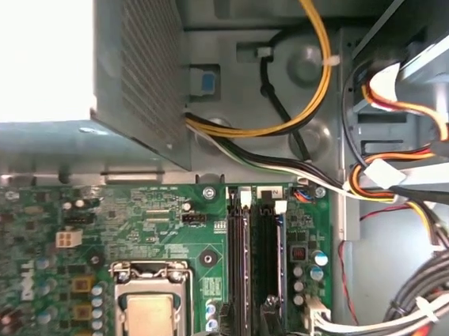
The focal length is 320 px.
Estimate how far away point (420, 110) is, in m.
0.137
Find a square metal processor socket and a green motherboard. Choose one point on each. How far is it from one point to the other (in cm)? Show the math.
Square metal processor socket: at (149, 304), depth ≈ 20.1 cm
Green motherboard: at (158, 213), depth ≈ 20.7 cm
Offset across the image ≈ 5.9 cm
Depth offset = 20.7 − 20.1 = 0.6 cm
Total distance = √(offset across the image² + depth offset²) = √(5.9² + 0.6²) = 5.9 cm
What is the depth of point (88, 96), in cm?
6.6
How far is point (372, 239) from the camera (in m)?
0.220
